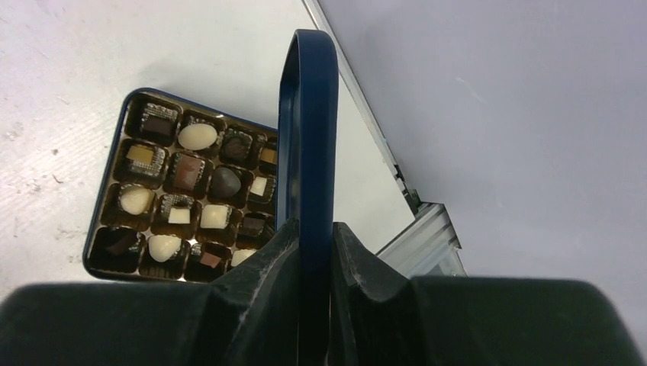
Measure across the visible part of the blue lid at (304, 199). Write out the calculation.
Physical size ≈ 9.3 cm
Edge pixels: (299, 331), (311, 30)
Size in pixels = √((311 - 299)² + (331 - 30)²) = 301 px
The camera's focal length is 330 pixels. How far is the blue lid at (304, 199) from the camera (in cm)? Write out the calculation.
Distance = focal length × physical size / size in pixels = 330 × 9.3 / 301 = 10.2 cm
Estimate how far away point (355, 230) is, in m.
0.473
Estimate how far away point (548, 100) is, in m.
0.292
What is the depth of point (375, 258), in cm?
9.5
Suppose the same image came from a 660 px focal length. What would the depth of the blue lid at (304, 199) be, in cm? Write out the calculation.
Distance = focal length × physical size / size in pixels = 660 × 9.3 / 301 = 20.4 cm
